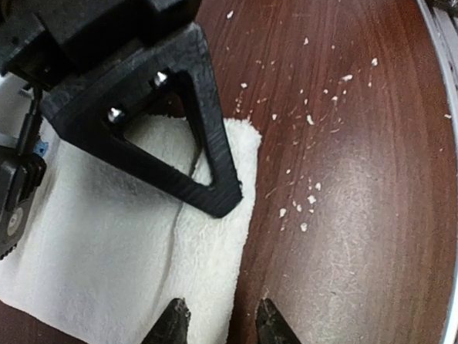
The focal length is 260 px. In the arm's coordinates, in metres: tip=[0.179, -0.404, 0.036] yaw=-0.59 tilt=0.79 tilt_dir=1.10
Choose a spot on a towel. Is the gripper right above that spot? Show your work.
Towel: pixel (111, 247)
Going straight down, the gripper lands at: (225, 304)
Error right in the image ~ -0.061 m
Error up in the image ~ 0.026 m
Image right, in the arm's axes = (cos(yaw), sin(yaw)) = (cos(-0.59), sin(-0.59)) = (0.831, -0.556)
Image up, in the arm's axes = (-sin(yaw), cos(yaw)) = (0.556, 0.831)
Move = error right * image right + error up * image up = -0.061 * (0.831, -0.556) + 0.026 * (0.556, 0.831) = (-0.036, 0.056) m
New position = tip + move = (0.179, -0.404) + (-0.036, 0.056) = (0.143, -0.348) m
Distance to move = sqrt((-0.036)**2 + 0.056**2) = 0.067 m
Lined up (within 0.02 m)? 0.067 >= 0.02, so no
